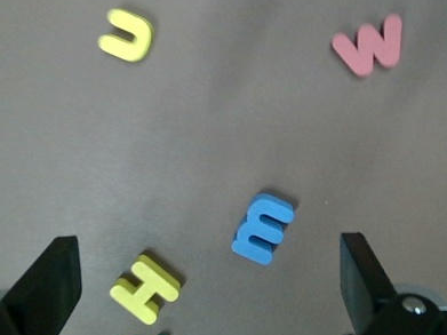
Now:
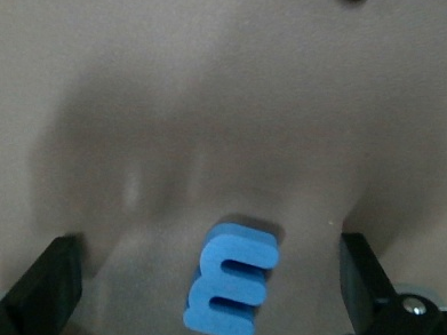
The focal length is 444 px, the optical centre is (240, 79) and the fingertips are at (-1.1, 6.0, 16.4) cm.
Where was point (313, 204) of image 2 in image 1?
[318, 189]
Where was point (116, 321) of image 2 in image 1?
[187, 241]
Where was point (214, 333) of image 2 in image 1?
[248, 257]
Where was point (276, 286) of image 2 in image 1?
[288, 235]
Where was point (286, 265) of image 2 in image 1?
[296, 223]
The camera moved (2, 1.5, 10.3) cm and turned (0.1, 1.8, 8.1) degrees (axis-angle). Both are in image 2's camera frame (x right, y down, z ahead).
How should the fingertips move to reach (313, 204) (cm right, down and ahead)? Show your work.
In image 1: (318, 189)
Lens distortion: small
Corrected for the turn = (318, 189) rotated by (-0.1, -1.8, -8.1) degrees = (318, 178)
Parallax in y = 178 - 204 = -26 px
Pixels from centre = 178 - 79 = 99 px
Depth = (focal length · move down - pixels from centre · move ahead) / parallax = (444 · 1.5 - 99 · 10.3) / (-26) = (666 - 1019.7) / (-26) = -353.7 / (-26) = 13.6 cm
Right of the camera = (x - centre x) · depth / focal length = (313 - 240) · 13.6 / 444 = 2.2 cm
Down from the camera = (y - centre y) · depth / focal length = (204 - 79) · 13.6 / 444 = 3.8 cm
Offset = (right, down, depth) - fingertips = (2.2, 3.8, 13.6) - (-1.1, 6.0, 16.4) = (3.3, -2.2, -2.8) cm
Between the fingers? no
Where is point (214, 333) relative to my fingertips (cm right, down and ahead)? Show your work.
In image 1: (248, 257)
Lens distortion: small
Corrected for the turn = (248, 257) rotated by (-0.1, -1.8, -8.1) degrees = (259, 256)
Parallax in y = 256 - 333 = -77 px
Pixels from centre = 256 - 79 = 177 px
Depth = (focal length · move down - pixels from centre · move ahead) / parallax = (444 · 1.5 - 177 · 10.3) / (-77) = (666 - 1823.1) / (-77) = -1157.1 / (-77) = 15.0 cm
Right of the camera = (x - centre x) · depth / focal length = (214 - 240) · 15.0 / 444 = -0.9 cm
Down from the camera = (y - centre y) · depth / focal length = (333 - 79) · 15.0 / 444 = 8.6 cm
Offset = (right, down, depth) - fingertips = (-0.9, 8.6, 15.0) - (-1.1, 6.0, 16.4) = (0.2, 2.6, -1.4) cm
Between the fingers? no
